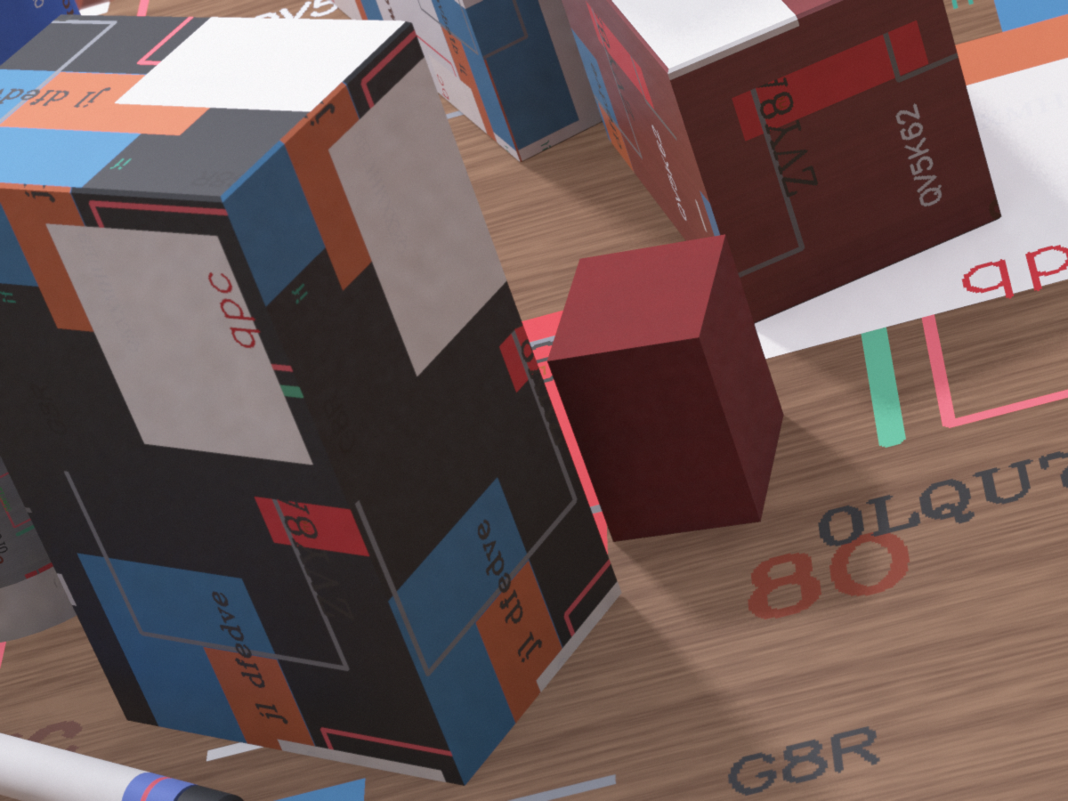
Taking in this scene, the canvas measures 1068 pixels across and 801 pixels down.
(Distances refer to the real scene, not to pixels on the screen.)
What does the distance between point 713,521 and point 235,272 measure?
6.18 inches

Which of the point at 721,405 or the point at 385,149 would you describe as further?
the point at 721,405

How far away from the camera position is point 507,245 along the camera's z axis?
875 mm

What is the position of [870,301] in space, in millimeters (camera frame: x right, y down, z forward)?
(81, -24, 797)

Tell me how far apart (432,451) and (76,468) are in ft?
0.261

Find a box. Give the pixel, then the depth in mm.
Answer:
(280, 392), 639 mm

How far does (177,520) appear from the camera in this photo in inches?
26.99

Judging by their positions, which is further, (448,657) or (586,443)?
(586,443)

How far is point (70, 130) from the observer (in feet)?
2.161

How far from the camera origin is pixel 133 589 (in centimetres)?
71.1

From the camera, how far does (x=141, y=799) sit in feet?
2.294

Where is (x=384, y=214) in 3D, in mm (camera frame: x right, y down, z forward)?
(-29, -36, 651)

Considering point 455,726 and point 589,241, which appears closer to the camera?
point 455,726

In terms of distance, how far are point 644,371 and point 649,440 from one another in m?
0.019

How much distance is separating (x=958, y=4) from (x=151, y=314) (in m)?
0.338

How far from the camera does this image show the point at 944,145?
796 millimetres

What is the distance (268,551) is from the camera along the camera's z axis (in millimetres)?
674

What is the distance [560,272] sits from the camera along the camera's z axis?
855 mm
